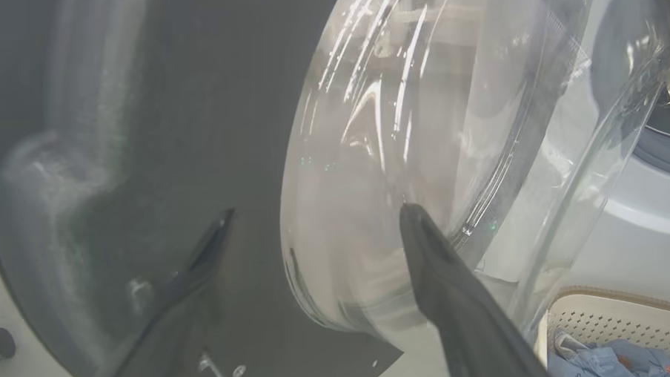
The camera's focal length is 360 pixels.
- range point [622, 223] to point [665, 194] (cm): 5.9
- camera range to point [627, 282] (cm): 52.2
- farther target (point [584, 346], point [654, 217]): point [584, 346]
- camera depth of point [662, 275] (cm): 48.9
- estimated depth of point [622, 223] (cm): 46.7
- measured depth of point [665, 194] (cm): 43.0
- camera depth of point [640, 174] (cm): 42.9
